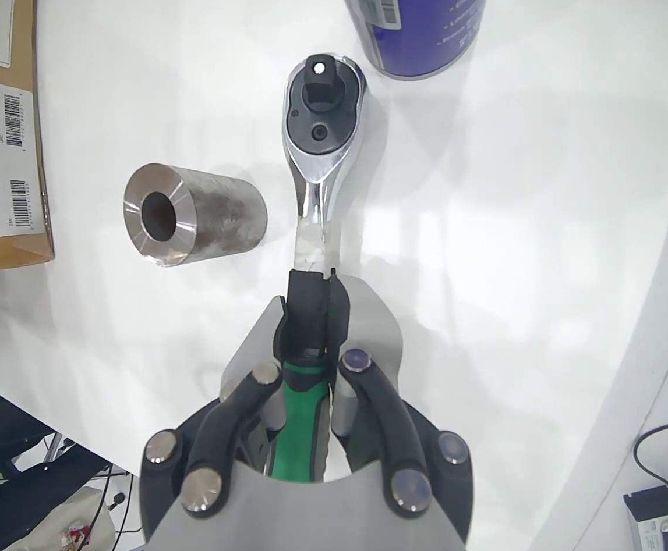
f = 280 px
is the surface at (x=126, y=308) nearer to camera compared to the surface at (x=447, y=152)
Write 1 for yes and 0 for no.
0
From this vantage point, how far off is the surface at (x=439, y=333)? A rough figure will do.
13 centimeters
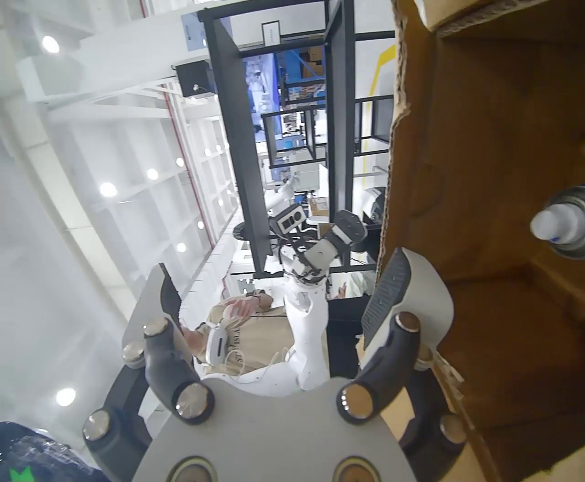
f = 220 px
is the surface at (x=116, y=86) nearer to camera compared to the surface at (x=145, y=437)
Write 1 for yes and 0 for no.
0
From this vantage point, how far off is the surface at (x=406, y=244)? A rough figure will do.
22 centimeters
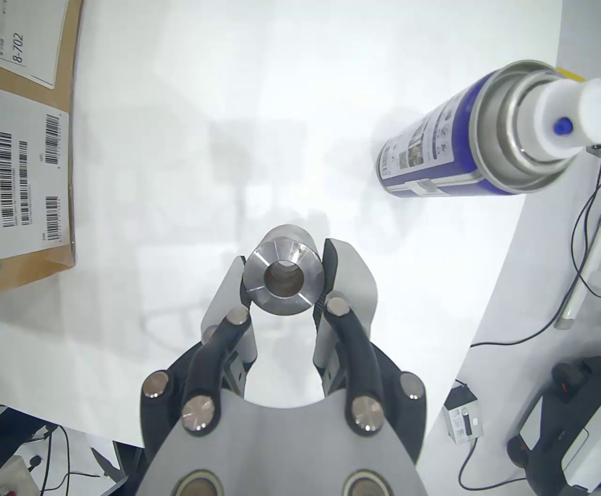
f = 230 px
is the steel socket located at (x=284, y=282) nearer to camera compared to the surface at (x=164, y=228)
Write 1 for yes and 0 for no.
1
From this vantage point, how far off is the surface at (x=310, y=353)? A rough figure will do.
20 centimeters
